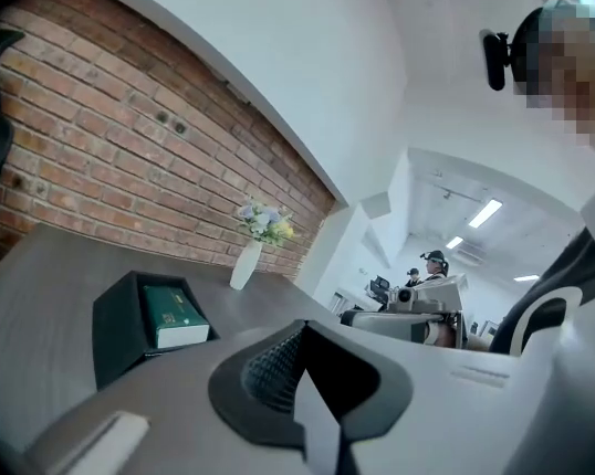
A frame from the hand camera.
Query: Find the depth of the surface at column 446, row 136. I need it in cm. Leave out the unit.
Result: 91.5
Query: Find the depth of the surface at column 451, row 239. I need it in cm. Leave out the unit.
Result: 326.1
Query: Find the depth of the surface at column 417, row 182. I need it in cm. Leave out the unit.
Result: 242.2
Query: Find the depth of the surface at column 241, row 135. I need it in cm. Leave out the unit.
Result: 58.7
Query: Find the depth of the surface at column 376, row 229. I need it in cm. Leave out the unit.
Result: 171.9
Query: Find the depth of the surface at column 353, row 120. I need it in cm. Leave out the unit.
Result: 78.3
